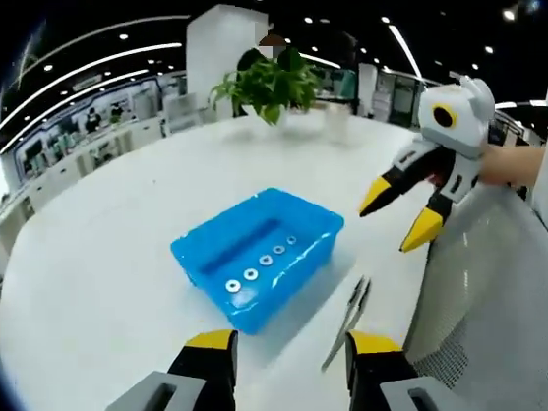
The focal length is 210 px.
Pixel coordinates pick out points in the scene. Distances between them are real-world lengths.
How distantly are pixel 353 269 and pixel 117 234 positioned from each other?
40.0cm

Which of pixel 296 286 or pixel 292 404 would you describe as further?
pixel 296 286

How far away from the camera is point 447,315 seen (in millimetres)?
155

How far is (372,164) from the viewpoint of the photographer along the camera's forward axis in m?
0.55

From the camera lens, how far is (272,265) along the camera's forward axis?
24.1 cm

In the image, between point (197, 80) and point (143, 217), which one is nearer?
point (143, 217)

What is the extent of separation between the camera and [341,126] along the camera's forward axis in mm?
658

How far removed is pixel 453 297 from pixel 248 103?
741mm

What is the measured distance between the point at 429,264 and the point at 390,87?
18.373 feet

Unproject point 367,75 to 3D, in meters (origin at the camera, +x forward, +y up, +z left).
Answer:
(4.144, 3.423, -2.228)

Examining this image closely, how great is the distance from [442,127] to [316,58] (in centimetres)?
492.6

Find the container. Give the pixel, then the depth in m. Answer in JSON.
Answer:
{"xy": [262, 305], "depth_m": 0.160}

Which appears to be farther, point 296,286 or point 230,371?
point 296,286

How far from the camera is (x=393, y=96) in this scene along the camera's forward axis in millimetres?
4121

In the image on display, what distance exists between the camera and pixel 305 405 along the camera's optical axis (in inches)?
4.27

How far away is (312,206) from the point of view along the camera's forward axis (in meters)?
0.26

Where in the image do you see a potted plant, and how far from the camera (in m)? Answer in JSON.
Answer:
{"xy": [268, 83], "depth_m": 0.573}

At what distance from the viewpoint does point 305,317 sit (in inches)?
7.31

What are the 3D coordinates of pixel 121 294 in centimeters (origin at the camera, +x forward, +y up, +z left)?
(20.1, -10.7, 20.6)
